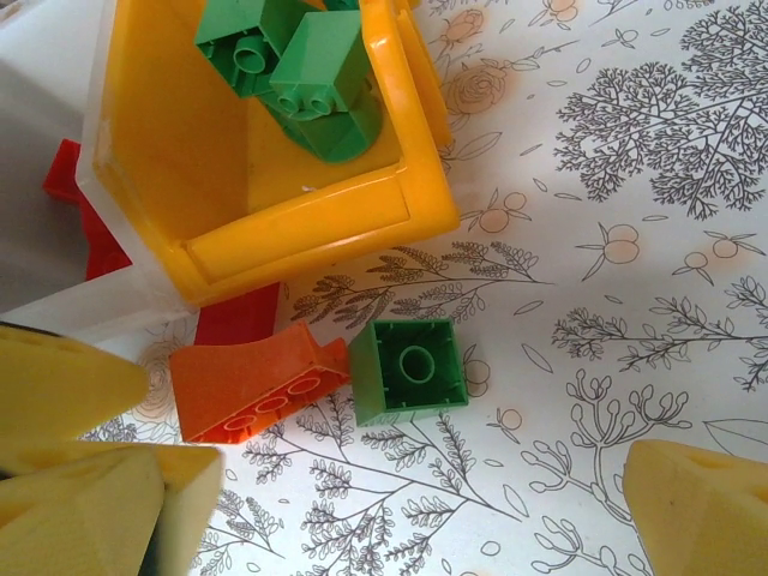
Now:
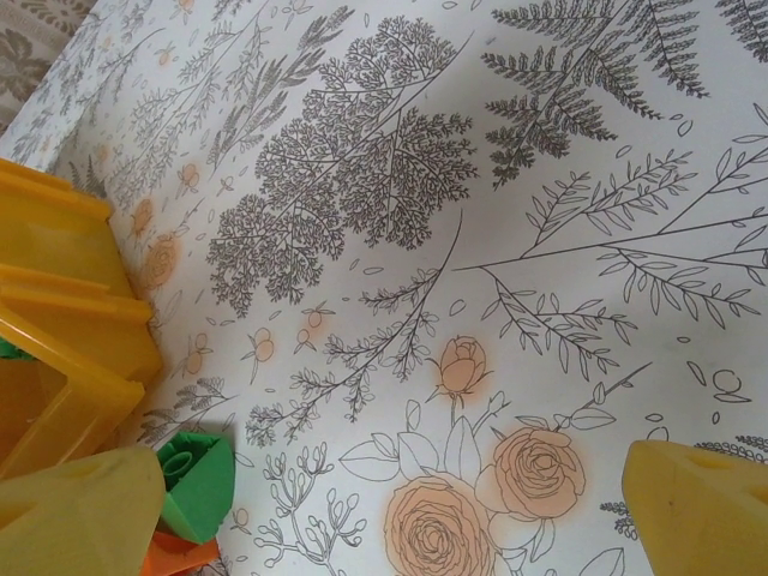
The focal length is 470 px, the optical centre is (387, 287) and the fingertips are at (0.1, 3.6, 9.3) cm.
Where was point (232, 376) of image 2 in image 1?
[553, 259]
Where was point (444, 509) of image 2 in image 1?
out of view
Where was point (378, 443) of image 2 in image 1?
out of view
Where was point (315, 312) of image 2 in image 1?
[728, 241]
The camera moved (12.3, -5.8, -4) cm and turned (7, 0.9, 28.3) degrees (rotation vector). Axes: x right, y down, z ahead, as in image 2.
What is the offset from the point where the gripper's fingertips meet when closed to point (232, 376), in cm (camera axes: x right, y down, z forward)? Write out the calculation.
Same point in image 1: (553, 259)
Lens distortion: small
With the camera's turn undone = (553, 259) rotated by (-7, -0.9, -28.3) degrees = (525, 242)
Shift in x = 525 - 232 = 293 px
Pixels from centre = 525 - 387 = 138 px
Depth = (focal length * move right - pixels from centre * move ahead) / shift = (470 * 12.3 - 138 * (-4)) / 293 = (5781 - (-552)) / 293 = 6333 / 293 = 21.6 cm
Right of the camera = (x - centre x) * depth / focal length = (232 - 387) * 21.6 / 470 = -7.1 cm
Down from the camera = (y - centre y) * depth / focal length = (376 - 287) * 21.6 / 470 = 4.1 cm
Offset = (right, down, depth) - fingertips = (-7.1, 4.1, 21.6) - (0.1, 3.6, 9.3) = (-7.2, 0.5, 12.3) cm
If I closed now, would that point be between the fingertips? no
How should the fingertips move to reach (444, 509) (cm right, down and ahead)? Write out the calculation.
Same point in image 1: out of view, so can't triangulate
Depth ≈ 15.3 cm
Right of the camera = (x - centre x) * depth / focal length = (444 - 387) * 15.3 / 470 = 1.9 cm
Down from the camera = (y - centre y) * depth / focal length = (509 - 287) * 15.3 / 470 = 7.2 cm
Offset = (right, down, depth) - fingertips = (1.9, 7.2, 15.3) - (0.1, 3.6, 9.3) = (1.8, 3.6, 6.0) cm
If I closed now, would that point be between the fingertips? no
